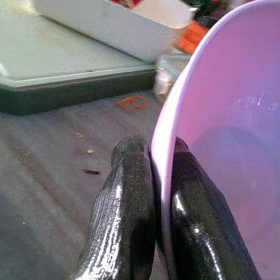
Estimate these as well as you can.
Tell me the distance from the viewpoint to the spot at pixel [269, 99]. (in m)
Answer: Maybe 0.140 m.
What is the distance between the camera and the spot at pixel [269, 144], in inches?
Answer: 5.8 in or so.
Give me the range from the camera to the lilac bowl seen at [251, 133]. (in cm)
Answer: Estimated at 14.4 cm.
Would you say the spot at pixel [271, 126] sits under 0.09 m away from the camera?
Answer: Nope
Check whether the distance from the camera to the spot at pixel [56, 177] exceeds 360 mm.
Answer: Nope
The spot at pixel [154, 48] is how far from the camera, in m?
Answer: It's roughly 0.288 m from the lens.
